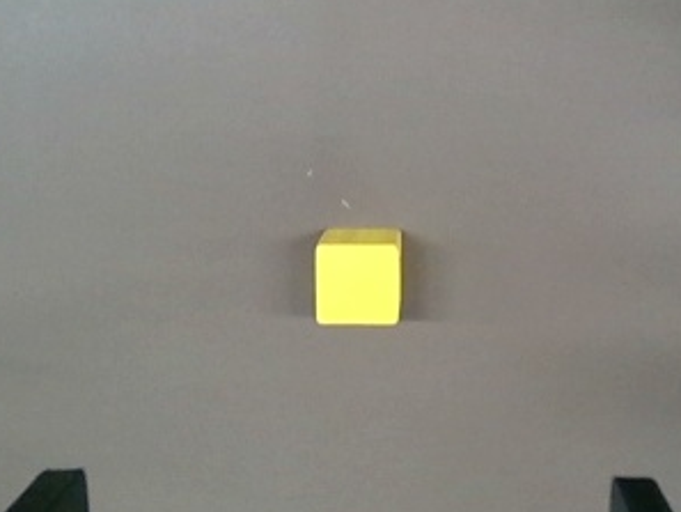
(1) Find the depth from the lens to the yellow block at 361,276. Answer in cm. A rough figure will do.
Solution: The depth is 53 centimetres.
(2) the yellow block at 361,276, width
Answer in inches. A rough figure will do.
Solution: Looks like 2 inches.
